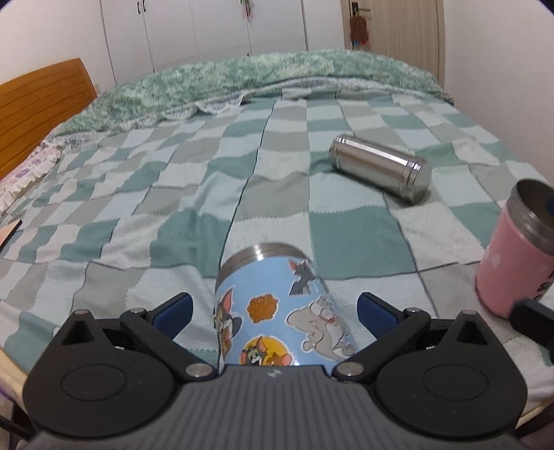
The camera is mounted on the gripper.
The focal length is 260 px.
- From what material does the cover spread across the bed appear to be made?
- Fabric
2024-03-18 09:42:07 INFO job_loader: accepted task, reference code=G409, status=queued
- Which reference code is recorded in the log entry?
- G409
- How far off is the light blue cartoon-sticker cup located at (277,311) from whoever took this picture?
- 0.122 metres
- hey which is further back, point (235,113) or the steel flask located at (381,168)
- point (235,113)
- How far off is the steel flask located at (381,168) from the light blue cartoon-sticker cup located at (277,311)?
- 0.268 metres
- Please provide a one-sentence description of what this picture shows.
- The picture shows a black gripper above a bed with a patterned cover, on which several cylindrical objects have been placed, with cupboards in the background.
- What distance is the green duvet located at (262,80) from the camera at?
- 0.793 metres
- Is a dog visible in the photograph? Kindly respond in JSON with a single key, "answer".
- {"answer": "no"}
